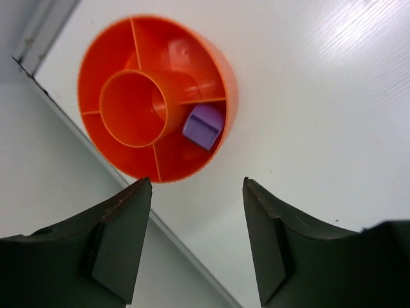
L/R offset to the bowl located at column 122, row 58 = left 3.0 inches
